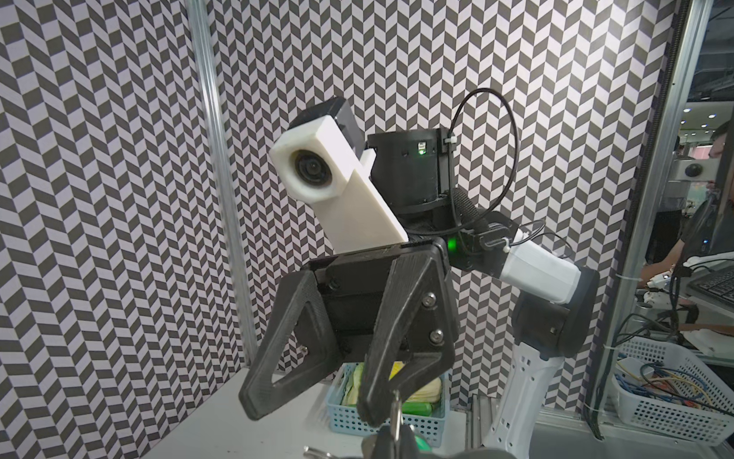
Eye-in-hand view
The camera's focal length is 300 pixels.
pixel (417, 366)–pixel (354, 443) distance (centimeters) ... 63.6
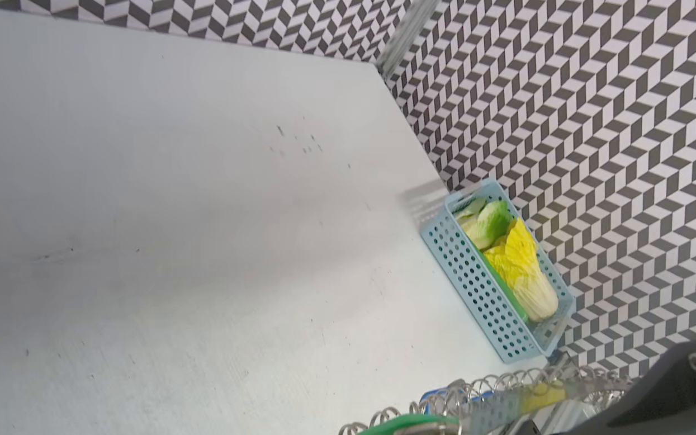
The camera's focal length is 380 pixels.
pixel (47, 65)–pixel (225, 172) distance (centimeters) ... 19.9
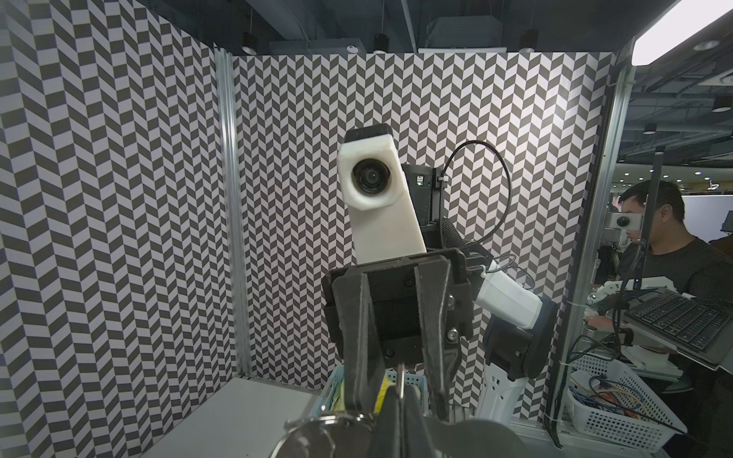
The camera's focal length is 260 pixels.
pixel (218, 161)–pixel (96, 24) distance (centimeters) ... 29.0
